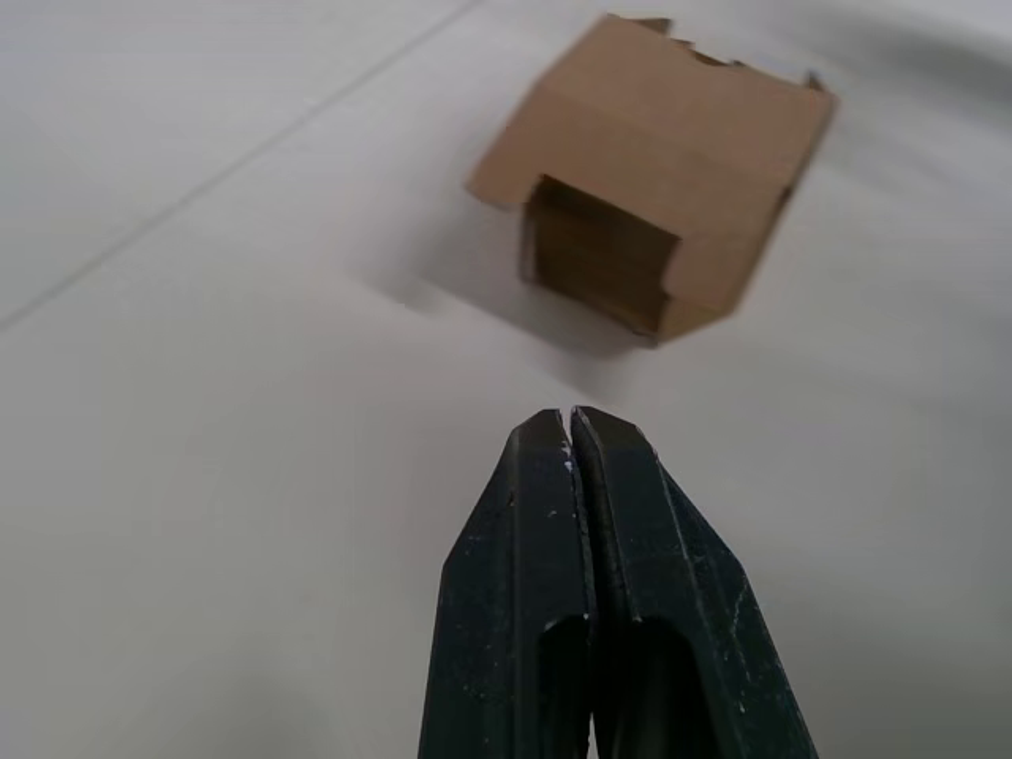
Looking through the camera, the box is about 0.210 m away.
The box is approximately 0.097 m in width.
